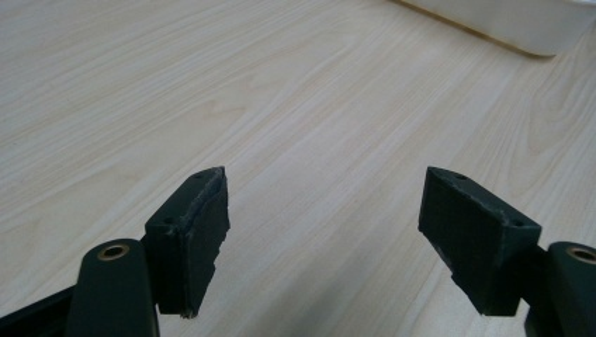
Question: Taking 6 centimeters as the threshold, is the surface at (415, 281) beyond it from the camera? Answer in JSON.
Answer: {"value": true}

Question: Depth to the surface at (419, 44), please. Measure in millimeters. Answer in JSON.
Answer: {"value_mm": 266}

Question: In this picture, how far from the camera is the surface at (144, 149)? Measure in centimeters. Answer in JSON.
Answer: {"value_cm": 19.1}

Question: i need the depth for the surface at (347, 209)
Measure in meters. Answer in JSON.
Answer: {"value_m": 0.169}

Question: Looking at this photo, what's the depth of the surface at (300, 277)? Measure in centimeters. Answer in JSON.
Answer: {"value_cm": 14.7}

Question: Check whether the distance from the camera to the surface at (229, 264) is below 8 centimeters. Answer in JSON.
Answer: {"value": false}

